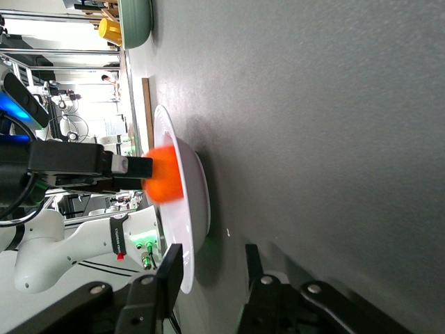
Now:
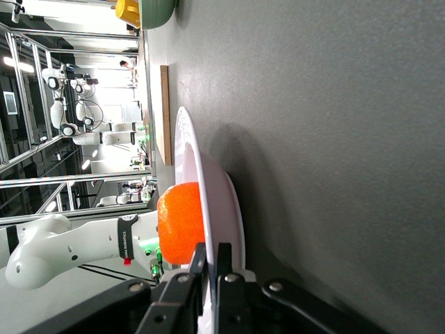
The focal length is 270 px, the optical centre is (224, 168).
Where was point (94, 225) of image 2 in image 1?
[88, 226]
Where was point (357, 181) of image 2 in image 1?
[243, 130]
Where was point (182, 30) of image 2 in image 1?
[158, 48]
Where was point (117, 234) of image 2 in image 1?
[109, 232]
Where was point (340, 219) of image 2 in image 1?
[240, 152]
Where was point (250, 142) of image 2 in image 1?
[203, 125]
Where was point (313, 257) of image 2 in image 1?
[234, 181]
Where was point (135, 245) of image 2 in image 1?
[127, 240]
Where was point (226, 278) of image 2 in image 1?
on the gripper
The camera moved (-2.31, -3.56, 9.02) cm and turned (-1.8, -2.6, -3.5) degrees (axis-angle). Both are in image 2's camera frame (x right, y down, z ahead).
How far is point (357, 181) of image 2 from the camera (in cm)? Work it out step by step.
In image 1: (243, 130)
Lens distortion: small
Without the rotation = (243, 130) rotated by (1.8, 2.6, 3.5) degrees = (258, 123)
Shift in x = 258 - 357 = -99 px
Pixels from centre = 258 - 224 = 34 px
Depth = (focal length * move right - pixels from centre * move ahead) / shift = (270 * (-2.31) - 34 * 9.02) / (-99) = (-623.7 - 306.68) / (-99) = -930.38 / (-99) = 9.4 cm
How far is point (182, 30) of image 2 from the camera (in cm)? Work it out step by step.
In image 1: (158, 48)
Lens distortion: small
Without the rotation = (158, 48) rotated by (1.8, 2.6, 3.5) degrees = (178, 35)
Shift in y = 35 - 30 = 5 px, too small to triangulate
Estimated depth ~ 39.1 cm
